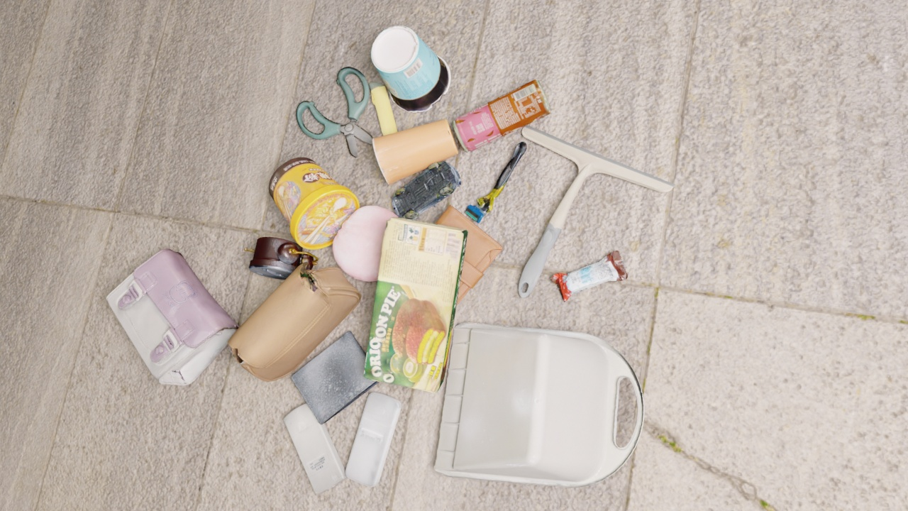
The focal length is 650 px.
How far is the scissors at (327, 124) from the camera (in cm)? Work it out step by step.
Edges: (352, 67), (352, 156)
Actual size parallel to the image plane: about 15.4 cm
Size in pixels = 156 - 67 = 89 px
Depth = focal length * actual size / size in pixels = 650 * 15.4 / 89 = 112.5 cm
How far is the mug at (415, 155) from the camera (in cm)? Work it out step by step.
Edges: (377, 162), (453, 135)
Actual size parallel to the image plane: about 12.9 cm
Size in pixels = sqrt((453 - 377)^2 + (162 - 135)^2) = 81 px
Depth = focal length * actual size / size in pixels = 650 * 12.9 / 81 = 103.5 cm
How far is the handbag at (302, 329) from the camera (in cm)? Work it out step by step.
Edges: (342, 271), (246, 370)
Actual size parallel to the image plane: about 21.3 cm
Size in pixels = sqrt((342 - 246)^2 + (370 - 271)^2) = 138 px
Depth = focal length * actual size / size in pixels = 650 * 21.3 / 138 = 100.3 cm
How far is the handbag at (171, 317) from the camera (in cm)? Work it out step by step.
Edges: (133, 272), (208, 366)
Actual size parallel to the image plane: about 20.4 cm
Size in pixels = sqrt((208 - 133)^2 + (366 - 272)^2) = 120 px
Depth = focal length * actual size / size in pixels = 650 * 20.4 / 120 = 110.5 cm
